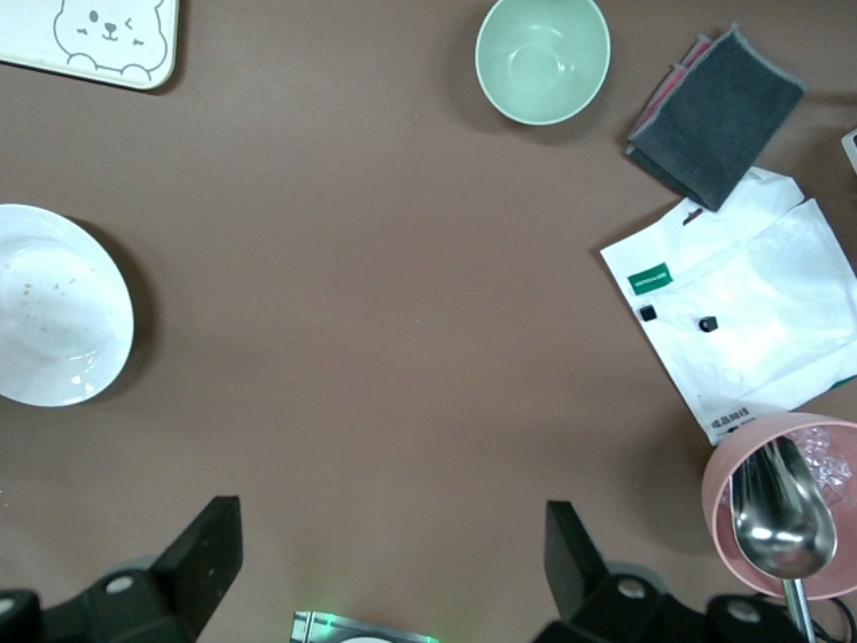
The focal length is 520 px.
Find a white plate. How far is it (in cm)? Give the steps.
Location: (67, 314)
Edges: (66, 219), (66, 405)
Size in the image = 405 − 219 = 186 px
True size ≈ 20.7 cm
Distance = focal length × true size / size in the image = 520 × 20.7 / 186 = 57.9 cm
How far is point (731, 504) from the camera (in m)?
0.549
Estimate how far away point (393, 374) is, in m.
0.588
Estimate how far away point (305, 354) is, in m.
0.587
